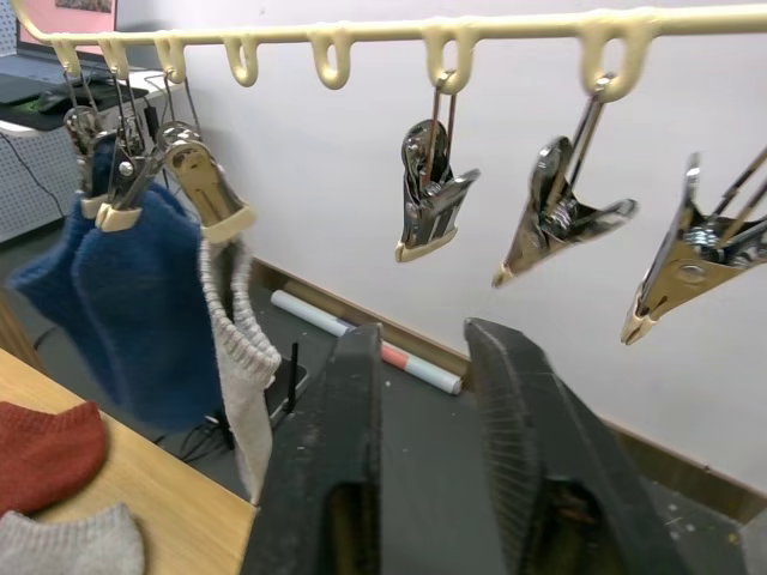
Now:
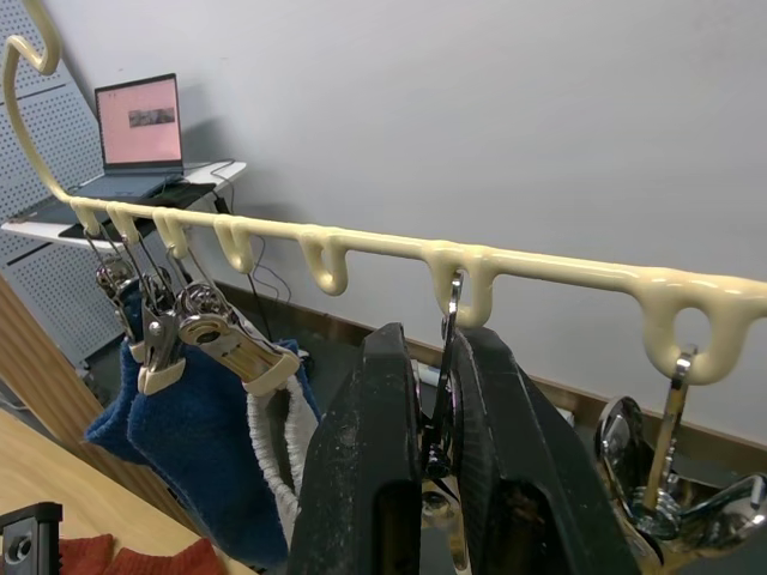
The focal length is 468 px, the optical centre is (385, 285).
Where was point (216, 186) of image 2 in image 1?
[148, 93]
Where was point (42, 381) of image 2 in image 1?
out of view
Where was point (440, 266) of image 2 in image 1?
moved
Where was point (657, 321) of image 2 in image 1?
moved
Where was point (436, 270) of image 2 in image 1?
moved
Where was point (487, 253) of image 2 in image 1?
moved
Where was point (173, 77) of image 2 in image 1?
out of view
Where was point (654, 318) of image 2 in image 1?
moved
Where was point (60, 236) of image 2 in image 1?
out of view
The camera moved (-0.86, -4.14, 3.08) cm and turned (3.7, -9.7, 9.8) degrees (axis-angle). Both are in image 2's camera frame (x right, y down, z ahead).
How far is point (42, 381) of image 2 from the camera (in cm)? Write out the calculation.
Match in image 1: out of view, so can't triangulate
Depth ≈ 42.7 cm
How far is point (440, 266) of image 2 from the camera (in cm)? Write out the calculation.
Match in image 1: it moved, so can't triangulate
Depth ≈ 9.8 cm
